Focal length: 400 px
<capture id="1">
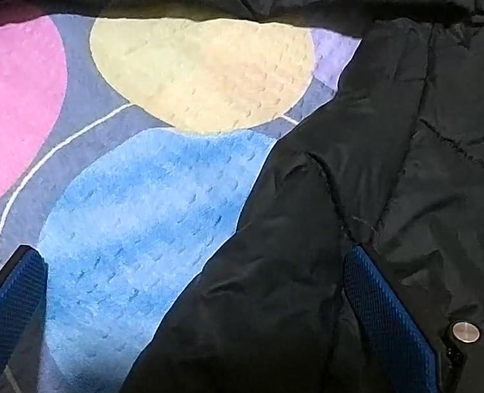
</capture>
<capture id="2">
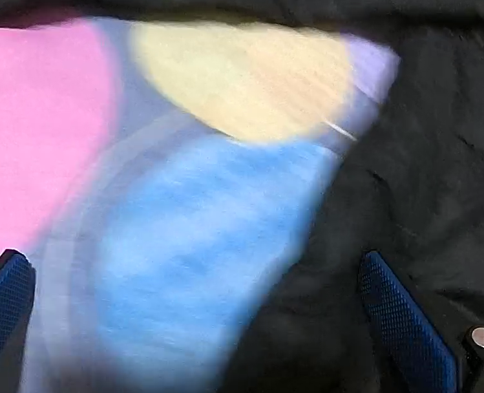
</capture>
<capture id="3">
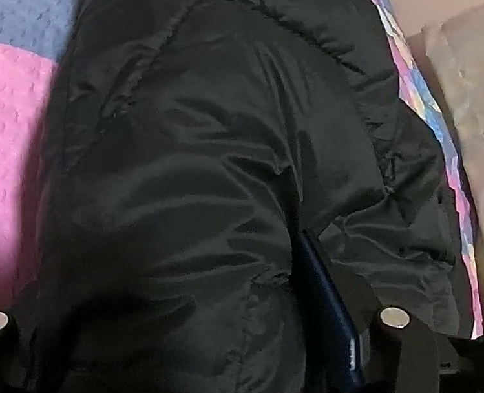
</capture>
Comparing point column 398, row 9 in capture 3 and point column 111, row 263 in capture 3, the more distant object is point column 398, row 9 in capture 3.
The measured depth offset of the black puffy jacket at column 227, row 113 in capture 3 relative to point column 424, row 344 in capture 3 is 2 cm.
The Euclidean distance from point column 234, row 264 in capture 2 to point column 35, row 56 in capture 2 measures 12 cm.
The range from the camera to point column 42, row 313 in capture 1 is 11 cm.
